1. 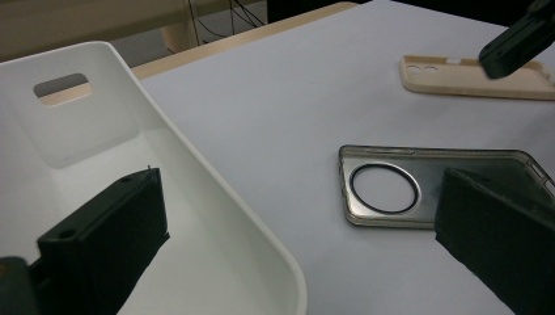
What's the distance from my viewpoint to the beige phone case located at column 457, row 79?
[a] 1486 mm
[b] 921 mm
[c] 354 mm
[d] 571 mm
[c]

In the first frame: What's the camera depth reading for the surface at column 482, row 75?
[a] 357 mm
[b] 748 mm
[a]

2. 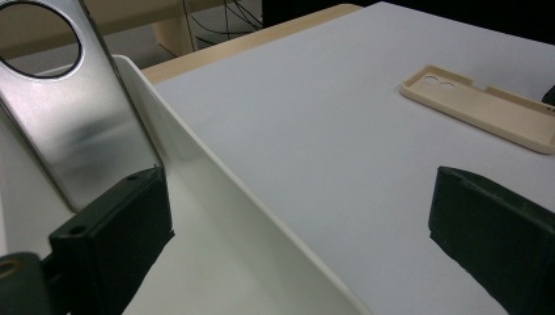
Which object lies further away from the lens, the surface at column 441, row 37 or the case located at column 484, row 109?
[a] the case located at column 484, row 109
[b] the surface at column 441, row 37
[b]

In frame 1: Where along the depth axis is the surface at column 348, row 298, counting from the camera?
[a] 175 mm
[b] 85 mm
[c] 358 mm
[a]

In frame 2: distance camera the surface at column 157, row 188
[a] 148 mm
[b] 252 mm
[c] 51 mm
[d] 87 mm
[d]

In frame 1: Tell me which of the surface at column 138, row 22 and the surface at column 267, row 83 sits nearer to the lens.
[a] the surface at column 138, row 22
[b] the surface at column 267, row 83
[b]

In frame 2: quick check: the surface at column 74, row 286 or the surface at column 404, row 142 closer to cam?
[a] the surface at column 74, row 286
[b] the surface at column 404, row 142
[a]

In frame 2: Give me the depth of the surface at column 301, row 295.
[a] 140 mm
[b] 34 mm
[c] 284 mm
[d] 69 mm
[a]

